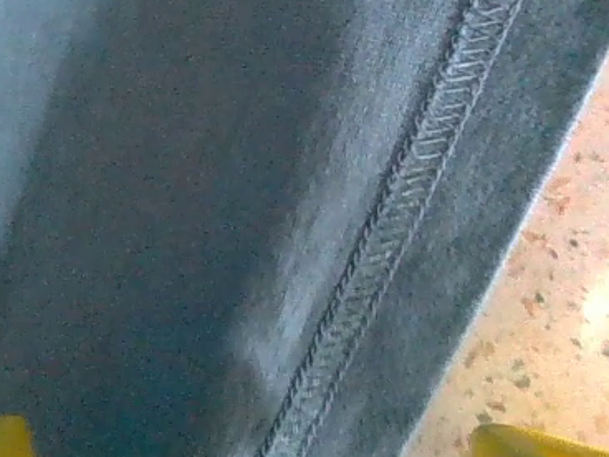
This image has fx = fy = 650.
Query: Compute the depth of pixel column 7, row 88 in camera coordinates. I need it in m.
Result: 0.105 m
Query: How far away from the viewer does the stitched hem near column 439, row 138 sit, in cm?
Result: 10.0 cm
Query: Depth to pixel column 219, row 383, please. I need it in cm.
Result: 10.9 cm
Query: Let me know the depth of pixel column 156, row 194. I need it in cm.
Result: 10.7 cm
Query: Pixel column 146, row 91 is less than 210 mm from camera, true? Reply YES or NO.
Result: YES
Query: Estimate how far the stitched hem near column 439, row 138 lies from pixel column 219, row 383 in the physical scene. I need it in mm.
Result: 54 mm
